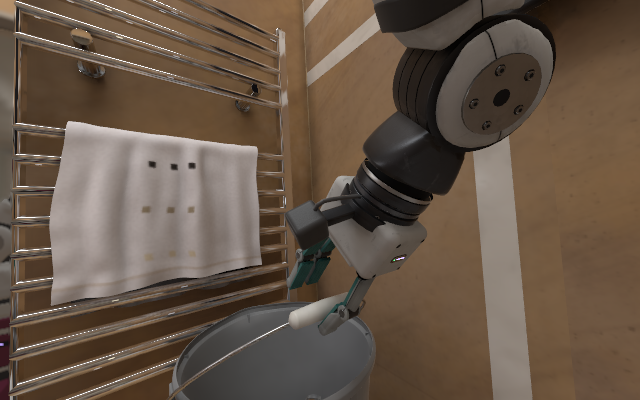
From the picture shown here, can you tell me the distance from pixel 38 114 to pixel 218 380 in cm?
55.6

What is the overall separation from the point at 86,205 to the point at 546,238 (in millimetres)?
681

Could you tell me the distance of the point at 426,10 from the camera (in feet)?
0.347

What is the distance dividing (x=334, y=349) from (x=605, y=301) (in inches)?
15.41

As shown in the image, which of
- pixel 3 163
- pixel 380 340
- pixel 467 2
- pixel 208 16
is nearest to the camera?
pixel 467 2

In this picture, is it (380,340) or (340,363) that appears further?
(380,340)

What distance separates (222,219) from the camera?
1.586 feet

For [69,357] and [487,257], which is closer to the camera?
[487,257]

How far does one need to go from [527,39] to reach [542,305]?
0.379m

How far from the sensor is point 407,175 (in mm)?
153

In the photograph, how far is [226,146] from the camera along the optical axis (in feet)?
1.644

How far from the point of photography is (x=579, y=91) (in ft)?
0.975

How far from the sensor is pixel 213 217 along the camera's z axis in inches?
18.47

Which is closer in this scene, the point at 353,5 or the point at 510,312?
the point at 510,312

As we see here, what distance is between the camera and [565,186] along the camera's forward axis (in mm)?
308

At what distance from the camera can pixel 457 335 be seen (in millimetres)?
415

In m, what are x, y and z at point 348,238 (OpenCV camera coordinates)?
(0.024, 0.033, 0.199)

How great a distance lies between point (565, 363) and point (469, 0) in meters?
0.453

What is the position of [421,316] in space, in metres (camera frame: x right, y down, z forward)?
(0.205, 0.235, 0.468)

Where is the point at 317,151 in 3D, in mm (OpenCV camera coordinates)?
(-8, -154, 735)

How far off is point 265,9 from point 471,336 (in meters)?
0.962

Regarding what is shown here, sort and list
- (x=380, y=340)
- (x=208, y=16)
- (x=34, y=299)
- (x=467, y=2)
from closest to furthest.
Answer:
(x=467, y=2) → (x=34, y=299) → (x=380, y=340) → (x=208, y=16)

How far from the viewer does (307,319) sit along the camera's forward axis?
0.243 m
